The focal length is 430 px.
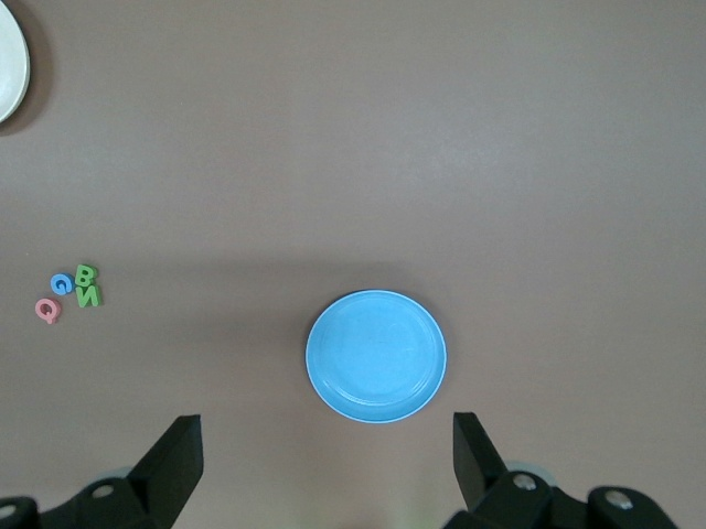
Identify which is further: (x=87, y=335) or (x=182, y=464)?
(x=87, y=335)

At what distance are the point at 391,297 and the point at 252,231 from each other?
217 mm

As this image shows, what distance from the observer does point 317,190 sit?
0.593m

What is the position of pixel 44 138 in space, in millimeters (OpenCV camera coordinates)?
(-439, -181, 596)

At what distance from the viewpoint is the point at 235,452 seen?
66.2cm

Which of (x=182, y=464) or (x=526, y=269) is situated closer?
(x=182, y=464)

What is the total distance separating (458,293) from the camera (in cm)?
60.9

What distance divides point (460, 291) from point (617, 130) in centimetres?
29.7

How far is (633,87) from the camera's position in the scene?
55.3 cm

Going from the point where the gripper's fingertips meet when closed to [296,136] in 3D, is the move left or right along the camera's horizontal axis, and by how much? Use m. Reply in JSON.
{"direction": "left", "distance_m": 0.070}

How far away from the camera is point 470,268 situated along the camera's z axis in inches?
23.70

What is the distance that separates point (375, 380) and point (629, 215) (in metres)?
0.423

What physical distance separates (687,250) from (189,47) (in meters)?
0.735

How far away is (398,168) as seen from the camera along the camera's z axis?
0.584 meters

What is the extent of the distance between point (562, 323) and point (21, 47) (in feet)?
2.725

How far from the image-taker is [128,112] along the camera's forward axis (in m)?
0.587

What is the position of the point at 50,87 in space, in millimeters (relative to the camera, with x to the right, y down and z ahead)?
(-423, -248, 585)

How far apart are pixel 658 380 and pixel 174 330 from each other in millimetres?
713

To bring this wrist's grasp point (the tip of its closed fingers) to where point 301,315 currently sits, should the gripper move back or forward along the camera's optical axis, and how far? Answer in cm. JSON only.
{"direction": "forward", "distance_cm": 45.9}

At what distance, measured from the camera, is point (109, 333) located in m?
0.639

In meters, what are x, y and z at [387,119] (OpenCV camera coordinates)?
(0.043, -0.198, 0.574)

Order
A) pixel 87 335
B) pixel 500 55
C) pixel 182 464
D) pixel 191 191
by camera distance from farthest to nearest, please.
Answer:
pixel 87 335
pixel 191 191
pixel 500 55
pixel 182 464

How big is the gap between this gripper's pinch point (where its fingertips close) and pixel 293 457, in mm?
556

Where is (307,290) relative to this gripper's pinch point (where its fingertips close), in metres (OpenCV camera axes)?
(-0.059, -0.025, 0.452)

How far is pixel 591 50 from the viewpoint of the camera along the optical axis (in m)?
0.548

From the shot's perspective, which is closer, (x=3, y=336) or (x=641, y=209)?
(x=641, y=209)

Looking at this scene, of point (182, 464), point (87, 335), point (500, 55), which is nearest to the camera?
point (182, 464)
